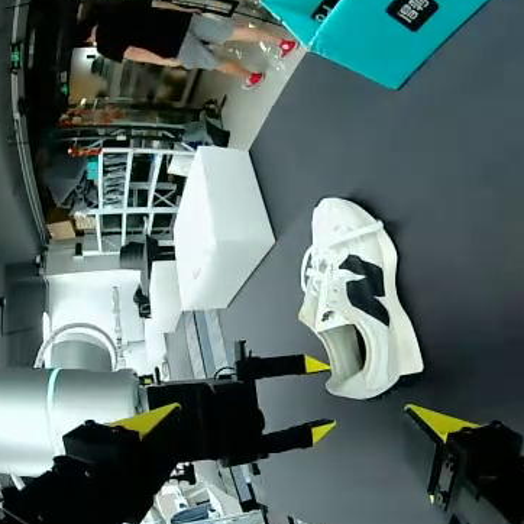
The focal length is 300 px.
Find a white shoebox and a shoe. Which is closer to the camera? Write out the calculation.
White shoebox: at (222, 232), depth ≈ 59.5 cm
Shoe: at (351, 306), depth ≈ 35.0 cm
Comparison: 35.0 < 59.5
Closer: shoe
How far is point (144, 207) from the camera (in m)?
3.77
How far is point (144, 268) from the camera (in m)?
3.85
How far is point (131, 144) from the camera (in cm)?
274.8
